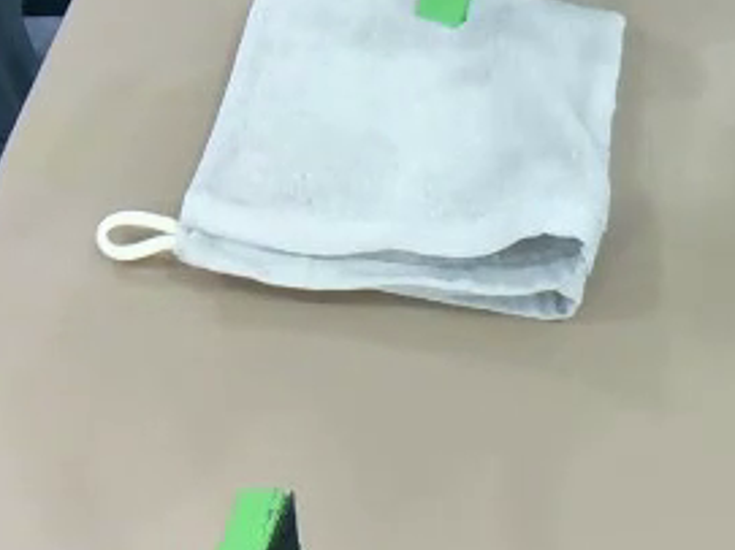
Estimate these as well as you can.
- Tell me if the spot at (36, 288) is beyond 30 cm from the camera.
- Yes
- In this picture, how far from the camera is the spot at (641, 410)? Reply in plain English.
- Relative to the camera, the spot at (641, 410) sits at a depth of 37.8 cm.
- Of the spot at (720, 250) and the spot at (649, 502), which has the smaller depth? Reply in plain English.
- Checking the spot at (720, 250) against the spot at (649, 502), the one with less depth is the spot at (649, 502).
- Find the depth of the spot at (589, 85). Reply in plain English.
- Relative to the camera, the spot at (589, 85) sits at a depth of 46.2 cm.
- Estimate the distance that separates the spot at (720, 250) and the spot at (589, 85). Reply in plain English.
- The spot at (589, 85) lies at a distance from the spot at (720, 250) of about 10.6 cm.
